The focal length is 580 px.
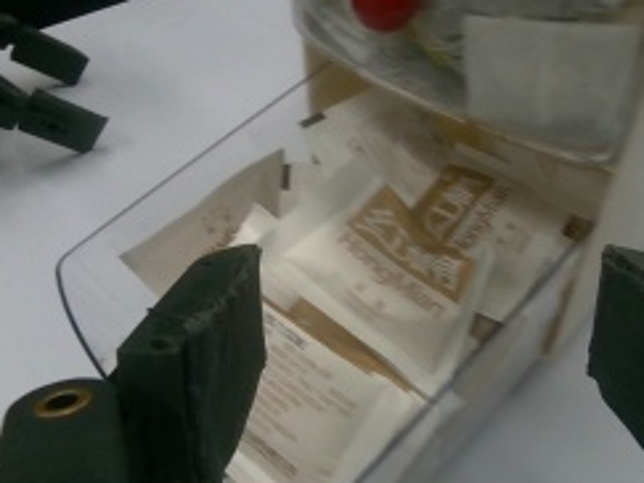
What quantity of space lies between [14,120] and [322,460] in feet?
0.817

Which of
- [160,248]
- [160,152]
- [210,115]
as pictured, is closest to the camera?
[160,248]

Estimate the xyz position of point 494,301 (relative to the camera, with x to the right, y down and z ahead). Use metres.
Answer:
(0.052, 0.018, 0.169)

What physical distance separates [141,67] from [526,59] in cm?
33.8

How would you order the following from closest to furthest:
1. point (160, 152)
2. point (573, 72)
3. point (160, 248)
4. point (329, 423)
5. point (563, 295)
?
1. point (573, 72)
2. point (329, 423)
3. point (563, 295)
4. point (160, 248)
5. point (160, 152)

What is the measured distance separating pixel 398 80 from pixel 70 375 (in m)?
0.172

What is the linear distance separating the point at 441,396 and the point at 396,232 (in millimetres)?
50

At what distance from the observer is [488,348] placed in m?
0.165

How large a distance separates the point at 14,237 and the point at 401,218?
211 millimetres

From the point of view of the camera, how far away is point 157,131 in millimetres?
355

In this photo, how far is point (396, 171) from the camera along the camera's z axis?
0.211 meters

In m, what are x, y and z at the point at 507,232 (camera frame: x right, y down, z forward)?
(0.062, -0.003, 0.186)

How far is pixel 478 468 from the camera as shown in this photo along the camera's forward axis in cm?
19.2

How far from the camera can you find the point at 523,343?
174 mm

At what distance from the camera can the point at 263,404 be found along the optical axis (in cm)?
16.2

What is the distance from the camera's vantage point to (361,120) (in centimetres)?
22.0

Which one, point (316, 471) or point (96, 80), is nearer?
point (316, 471)

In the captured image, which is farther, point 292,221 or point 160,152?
point 160,152

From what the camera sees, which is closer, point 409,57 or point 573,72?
point 573,72

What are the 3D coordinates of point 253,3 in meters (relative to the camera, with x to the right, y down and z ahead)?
(-0.055, -0.194, 0.477)

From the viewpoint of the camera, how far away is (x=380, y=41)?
0.161 metres

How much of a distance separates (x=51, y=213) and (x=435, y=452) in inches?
9.13

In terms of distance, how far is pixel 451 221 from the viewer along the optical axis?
0.613 ft
